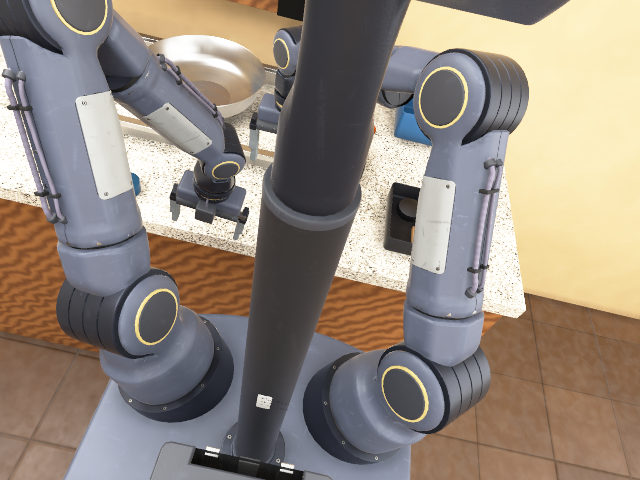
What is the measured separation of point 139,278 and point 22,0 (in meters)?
0.288

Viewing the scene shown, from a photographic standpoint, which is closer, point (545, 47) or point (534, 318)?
point (545, 47)

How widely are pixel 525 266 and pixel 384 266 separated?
4.298 ft

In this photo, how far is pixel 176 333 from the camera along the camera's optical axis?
1.951 feet

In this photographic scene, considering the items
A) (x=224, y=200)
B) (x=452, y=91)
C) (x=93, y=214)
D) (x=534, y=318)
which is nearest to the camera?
(x=452, y=91)

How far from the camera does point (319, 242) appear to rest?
0.773ft

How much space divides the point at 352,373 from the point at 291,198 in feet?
1.513

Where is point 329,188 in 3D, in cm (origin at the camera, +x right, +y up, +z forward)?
(0.4, 2.4, 21.0)

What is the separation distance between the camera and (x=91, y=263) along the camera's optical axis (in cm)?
48.8

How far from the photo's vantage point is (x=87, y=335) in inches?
20.80

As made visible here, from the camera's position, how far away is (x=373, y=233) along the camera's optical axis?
3.422 feet

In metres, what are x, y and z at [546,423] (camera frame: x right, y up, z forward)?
(0.888, -0.720, 1.797)

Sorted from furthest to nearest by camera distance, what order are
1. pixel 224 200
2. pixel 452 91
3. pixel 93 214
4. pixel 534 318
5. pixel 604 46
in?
pixel 534 318 > pixel 604 46 > pixel 224 200 > pixel 93 214 > pixel 452 91

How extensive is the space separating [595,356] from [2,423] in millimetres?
2313

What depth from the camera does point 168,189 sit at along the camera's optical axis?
3.342 ft

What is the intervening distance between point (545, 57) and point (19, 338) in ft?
6.482

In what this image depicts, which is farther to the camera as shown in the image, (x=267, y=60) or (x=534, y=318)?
(x=534, y=318)

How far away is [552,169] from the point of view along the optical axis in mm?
1626

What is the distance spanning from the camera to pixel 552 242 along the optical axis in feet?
6.240

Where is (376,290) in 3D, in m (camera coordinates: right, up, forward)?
(0.134, -0.120, 1.087)

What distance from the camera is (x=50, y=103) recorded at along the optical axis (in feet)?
1.370

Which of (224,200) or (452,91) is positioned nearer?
(452,91)

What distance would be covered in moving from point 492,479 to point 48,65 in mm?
1801
